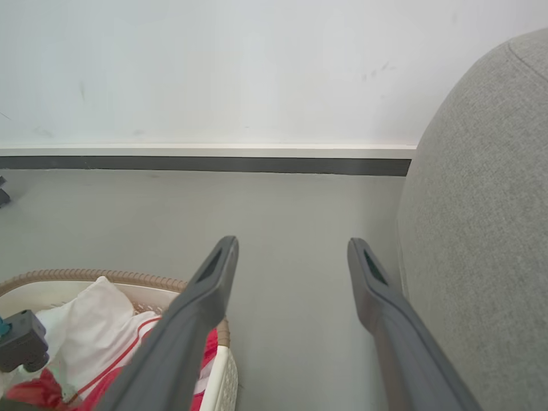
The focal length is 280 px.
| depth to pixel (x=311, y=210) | 54.7 cm |
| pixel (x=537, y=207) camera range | 11.8 cm |
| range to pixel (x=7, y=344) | 19.9 cm |
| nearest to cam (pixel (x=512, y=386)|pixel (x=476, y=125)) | pixel (x=512, y=386) |
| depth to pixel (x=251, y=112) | 55.5 cm |
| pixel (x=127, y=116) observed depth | 61.9 cm |
